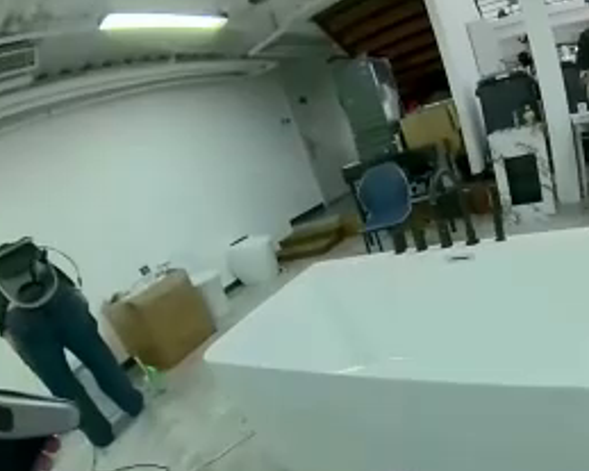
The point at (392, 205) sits 2.8 m from the camera.
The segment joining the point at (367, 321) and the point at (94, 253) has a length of 3.0 m.
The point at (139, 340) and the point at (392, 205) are 2.4 m apart.
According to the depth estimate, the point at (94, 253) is 3.4 m from the camera.
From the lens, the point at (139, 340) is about 3.0 m away.
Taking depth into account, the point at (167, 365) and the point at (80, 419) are 0.9 m apart.
